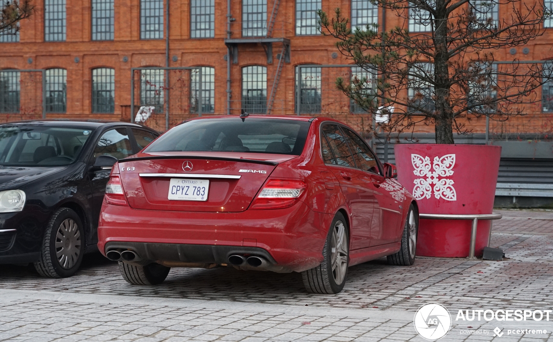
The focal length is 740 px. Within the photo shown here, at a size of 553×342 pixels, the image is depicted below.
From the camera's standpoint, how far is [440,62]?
32.9 feet

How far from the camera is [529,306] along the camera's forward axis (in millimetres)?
5992

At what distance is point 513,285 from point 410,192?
8.28 ft

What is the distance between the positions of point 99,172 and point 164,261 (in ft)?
8.38

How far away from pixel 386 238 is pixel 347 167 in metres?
1.21

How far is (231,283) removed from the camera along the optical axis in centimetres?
713

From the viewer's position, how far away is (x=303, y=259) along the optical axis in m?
5.86

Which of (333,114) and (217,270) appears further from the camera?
(333,114)

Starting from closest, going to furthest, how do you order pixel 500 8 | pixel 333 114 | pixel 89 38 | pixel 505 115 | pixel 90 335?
pixel 90 335
pixel 505 115
pixel 333 114
pixel 500 8
pixel 89 38

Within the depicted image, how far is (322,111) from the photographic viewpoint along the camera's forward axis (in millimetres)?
20703

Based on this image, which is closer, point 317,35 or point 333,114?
point 333,114

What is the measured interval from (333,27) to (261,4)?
32511mm

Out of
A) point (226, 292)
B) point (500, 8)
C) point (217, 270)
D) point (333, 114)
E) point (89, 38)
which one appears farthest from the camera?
point (89, 38)

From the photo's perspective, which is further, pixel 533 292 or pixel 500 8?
pixel 500 8

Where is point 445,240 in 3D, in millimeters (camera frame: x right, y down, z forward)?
(2151, 883, 9344)

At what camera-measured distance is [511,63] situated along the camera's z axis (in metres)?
17.2

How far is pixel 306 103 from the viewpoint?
19.6m

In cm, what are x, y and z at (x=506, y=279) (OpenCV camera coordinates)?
(236, 112, 756)

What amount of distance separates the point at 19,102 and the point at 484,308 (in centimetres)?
2215

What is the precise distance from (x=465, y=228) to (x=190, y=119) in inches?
159

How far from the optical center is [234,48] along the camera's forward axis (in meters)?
41.7

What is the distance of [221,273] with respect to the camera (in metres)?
7.79

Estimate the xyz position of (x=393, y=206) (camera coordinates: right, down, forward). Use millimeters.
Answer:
(1273, 386, 7980)
